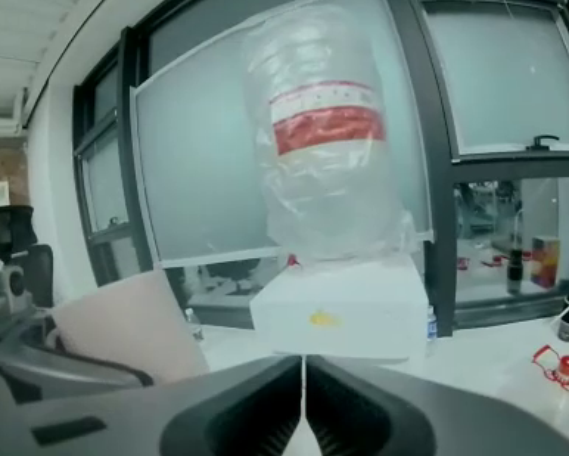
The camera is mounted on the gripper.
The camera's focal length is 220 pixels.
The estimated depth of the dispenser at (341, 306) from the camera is 11.8 in.
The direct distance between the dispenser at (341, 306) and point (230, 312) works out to 42.7 in.
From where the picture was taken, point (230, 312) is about 48.6 in away.
